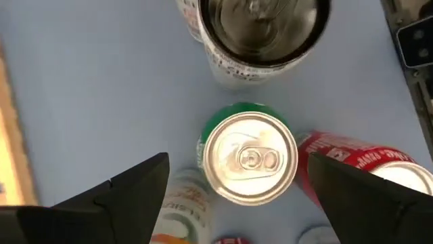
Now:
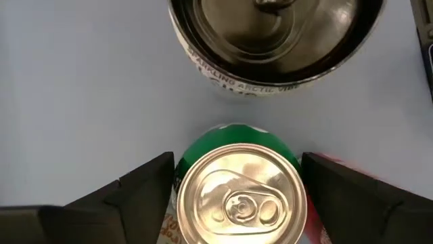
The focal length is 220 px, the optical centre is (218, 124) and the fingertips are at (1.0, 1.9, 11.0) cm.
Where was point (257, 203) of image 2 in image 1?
[261, 154]
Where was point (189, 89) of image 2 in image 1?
[197, 85]
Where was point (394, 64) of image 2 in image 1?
[369, 48]
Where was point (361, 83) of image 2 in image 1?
[342, 65]
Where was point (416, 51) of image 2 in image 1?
[386, 36]
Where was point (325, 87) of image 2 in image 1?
[310, 70]
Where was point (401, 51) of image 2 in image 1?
[374, 38]
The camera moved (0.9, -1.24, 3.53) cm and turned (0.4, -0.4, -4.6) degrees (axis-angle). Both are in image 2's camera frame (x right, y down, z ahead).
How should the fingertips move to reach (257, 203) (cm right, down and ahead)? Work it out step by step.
Same point in image 1: (261, 154)
Lens distortion: small
Without the rotation = (261, 154) rotated by (-0.4, 0.4, 4.6) degrees = (260, 159)
Disparity in y = 159 - 203 = -44 px
Pixels from centre = 159 - 124 = 35 px
Depth = (focal length * move down - pixels from centre * move ahead) / disparity = (220 * (-1.24) - 35 * 3.53) / (-44) = (-272.8 - 123.55) / (-44) = -396.35 / (-44) = 9.0 cm
Right of the camera = (x - centre x) * depth / focal length = (257 - 218) * 9.0 / 220 = 1.6 cm
Down from the camera = (y - centre y) * depth / focal length = (203 - 124) * 9.0 / 220 = 3.2 cm
Offset = (right, down, depth) - fingertips = (1.6, 3.2, 9.0) - (1.0, 1.9, 11.0) = (0.6, 1.3, -2.0) cm
Between the fingers? yes
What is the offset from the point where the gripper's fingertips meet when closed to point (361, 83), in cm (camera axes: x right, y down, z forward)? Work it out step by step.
Same point in image 1: (342, 65)
Lens distortion: small
Without the rotation = (342, 65) rotated by (-0.4, 0.4, 4.6) degrees = (348, 77)
Disparity in x = 348 - 361 = -13 px
Pixels from centre = 348 - 218 = 130 px
Depth = (focal length * move right - pixels from centre * move ahead) / disparity = (220 * 0.9 - 130 * 3.53) / (-13) = (198 - 458.9) / (-13) = -260.9 / (-13) = 20.1 cm
Right of the camera ≈ 13.3 cm
Down from the camera ≈ -3.8 cm
Offset = (right, down, depth) - fingertips = (13.3, -3.8, 20.1) - (1.0, 1.9, 11.0) = (12.3, -5.7, 9.1) cm
Between the fingers? no
